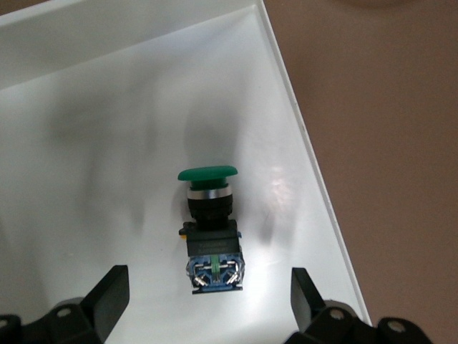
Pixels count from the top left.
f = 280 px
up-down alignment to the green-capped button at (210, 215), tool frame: up 3.1 centimeters
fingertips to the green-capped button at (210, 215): 3.6 centimeters
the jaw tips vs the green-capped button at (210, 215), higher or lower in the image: lower
